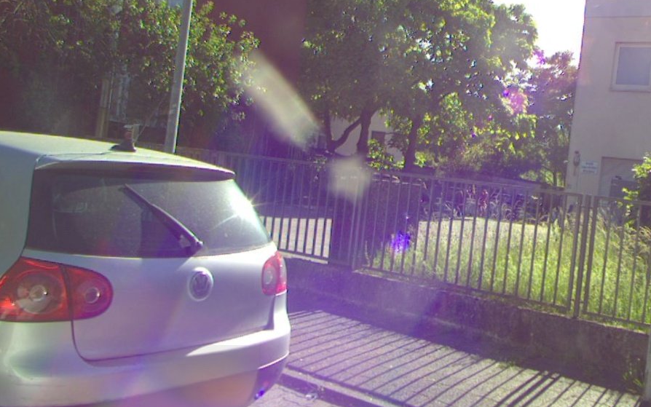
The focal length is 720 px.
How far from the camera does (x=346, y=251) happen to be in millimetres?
8633

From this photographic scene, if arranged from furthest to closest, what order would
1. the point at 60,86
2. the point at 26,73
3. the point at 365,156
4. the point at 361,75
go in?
the point at 365,156
the point at 361,75
the point at 60,86
the point at 26,73

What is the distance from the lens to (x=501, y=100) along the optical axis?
33.9 metres

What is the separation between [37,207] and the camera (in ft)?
10.2

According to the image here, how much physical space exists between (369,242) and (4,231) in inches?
220

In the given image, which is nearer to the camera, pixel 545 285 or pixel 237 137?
pixel 545 285

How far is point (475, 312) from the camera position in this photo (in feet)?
21.8

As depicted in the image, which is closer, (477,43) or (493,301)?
(493,301)

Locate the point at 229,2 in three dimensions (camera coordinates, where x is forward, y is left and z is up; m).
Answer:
(25.59, 3.22, 6.73)

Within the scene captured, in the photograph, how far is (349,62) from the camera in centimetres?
2808

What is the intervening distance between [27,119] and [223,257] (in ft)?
51.2

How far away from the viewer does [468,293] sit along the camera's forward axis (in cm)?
698

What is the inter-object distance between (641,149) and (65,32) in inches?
647

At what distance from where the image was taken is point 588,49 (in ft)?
74.3

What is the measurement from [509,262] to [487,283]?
61cm

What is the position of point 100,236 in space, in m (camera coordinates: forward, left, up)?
(3.13, 0.90, -0.13)

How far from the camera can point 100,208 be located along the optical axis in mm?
3251

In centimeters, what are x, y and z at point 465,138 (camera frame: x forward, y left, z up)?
(3812, -764, 338)

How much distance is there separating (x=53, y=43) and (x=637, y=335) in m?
15.3

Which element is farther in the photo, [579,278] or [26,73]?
[26,73]

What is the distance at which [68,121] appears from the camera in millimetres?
21585

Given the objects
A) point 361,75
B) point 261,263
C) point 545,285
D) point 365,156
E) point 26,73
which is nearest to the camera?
point 261,263

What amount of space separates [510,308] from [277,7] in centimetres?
2261
